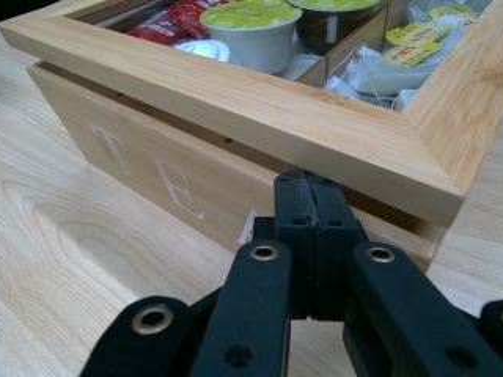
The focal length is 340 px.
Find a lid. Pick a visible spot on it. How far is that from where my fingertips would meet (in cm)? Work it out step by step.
Where the fingertips would meet: at (301, 208), depth ~ 11.2 cm
Lid: at (275, 16), depth ~ 16.9 cm
Ahead = object depth - fingertip depth = 16.9 - 11.2 = 5.7 cm
Right of the fingertips ~ -0.8 cm
Down from the fingertips ~ -9.2 cm
Distance = sqrt(ahead**2 + right**2 + down**2) = sqrt(5.7**2 + (-0.8)**2 + (-9.2)**2) = 10.9 cm
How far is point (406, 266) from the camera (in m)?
0.068
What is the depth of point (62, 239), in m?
0.201
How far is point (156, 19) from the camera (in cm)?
20.4
